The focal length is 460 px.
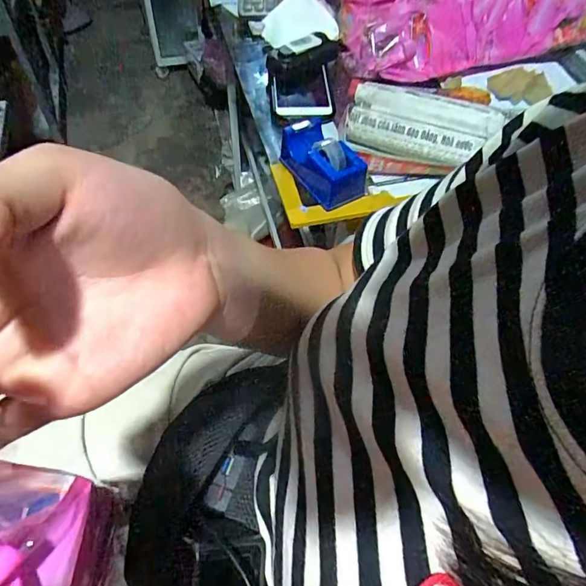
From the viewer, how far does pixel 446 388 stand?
185 millimetres

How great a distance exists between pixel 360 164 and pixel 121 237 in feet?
1.23

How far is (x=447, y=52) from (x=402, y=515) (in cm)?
63.3

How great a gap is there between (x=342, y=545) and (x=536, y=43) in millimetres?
756

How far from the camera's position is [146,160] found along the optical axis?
7.237ft

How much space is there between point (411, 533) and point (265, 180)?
52.41 inches

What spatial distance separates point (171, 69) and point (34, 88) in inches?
28.16

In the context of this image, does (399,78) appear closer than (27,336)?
No

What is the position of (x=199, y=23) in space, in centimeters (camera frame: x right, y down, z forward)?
(-39.2, -112.5, 190.6)

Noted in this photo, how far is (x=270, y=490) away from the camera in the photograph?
0.970 ft

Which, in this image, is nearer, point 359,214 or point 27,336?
point 27,336

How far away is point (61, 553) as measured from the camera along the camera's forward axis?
0.13 meters

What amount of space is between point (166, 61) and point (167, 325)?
2435mm

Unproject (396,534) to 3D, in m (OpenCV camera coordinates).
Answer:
(0.040, 0.094, 0.178)

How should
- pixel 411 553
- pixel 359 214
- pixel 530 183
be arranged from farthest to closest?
pixel 359 214 → pixel 530 183 → pixel 411 553

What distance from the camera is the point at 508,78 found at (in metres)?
0.62

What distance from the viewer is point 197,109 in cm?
213.2

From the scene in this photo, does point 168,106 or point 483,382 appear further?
point 168,106

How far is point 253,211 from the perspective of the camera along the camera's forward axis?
1530 mm

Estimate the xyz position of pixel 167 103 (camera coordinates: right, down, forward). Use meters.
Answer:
(-0.571, -0.862, 2.074)

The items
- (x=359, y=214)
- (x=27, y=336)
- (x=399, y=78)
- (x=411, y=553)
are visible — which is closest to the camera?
(x=27, y=336)

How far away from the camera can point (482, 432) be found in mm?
168

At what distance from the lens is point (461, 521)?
16.0cm
